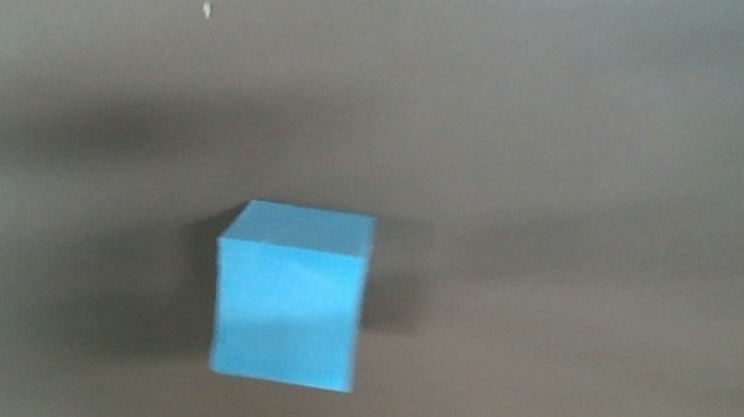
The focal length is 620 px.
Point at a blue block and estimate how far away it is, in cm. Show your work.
Position in the image: (291, 294)
Opposite edges: (216, 284), (361, 304)
Apparent size = √((361 − 216)² + (304 − 284)²) = 146 px
Physical size ≈ 5.6 cm
Depth = focal length × physical size / apparent size = 620 × 5.6 / 146 = 23.8 cm
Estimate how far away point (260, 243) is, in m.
0.231
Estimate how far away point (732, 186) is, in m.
0.280
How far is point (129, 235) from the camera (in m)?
0.306
